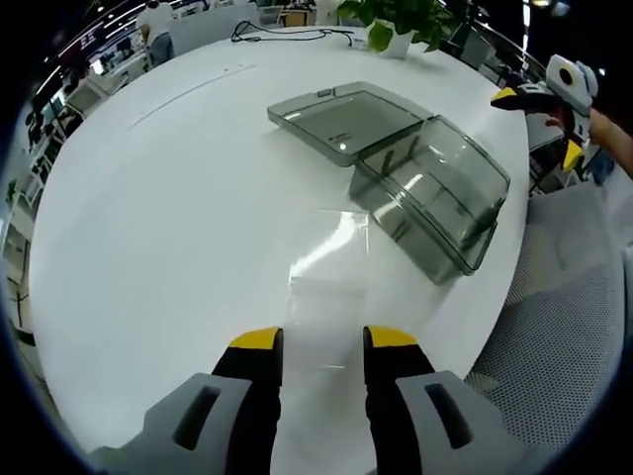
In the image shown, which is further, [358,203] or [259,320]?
[358,203]

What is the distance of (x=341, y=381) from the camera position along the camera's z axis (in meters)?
0.12

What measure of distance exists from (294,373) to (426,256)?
12.6cm

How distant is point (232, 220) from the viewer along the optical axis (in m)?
0.16

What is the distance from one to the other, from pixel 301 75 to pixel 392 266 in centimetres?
35.6

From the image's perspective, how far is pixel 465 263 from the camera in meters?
0.11

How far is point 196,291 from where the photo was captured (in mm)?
133

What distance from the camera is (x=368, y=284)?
0.15 m

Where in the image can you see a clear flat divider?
[328, 267]

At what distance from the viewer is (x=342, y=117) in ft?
0.65

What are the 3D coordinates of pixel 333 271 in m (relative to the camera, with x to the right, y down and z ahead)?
(0.009, 0.026, 0.150)

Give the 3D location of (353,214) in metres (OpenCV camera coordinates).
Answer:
(0.027, -0.018, 0.173)

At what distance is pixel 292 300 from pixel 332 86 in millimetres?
326

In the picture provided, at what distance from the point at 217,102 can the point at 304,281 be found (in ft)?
0.98

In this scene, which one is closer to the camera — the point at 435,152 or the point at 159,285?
the point at 159,285

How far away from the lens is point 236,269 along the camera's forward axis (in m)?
0.14

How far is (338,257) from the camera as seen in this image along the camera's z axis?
0.15m

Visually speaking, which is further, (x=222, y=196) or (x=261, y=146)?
(x=261, y=146)
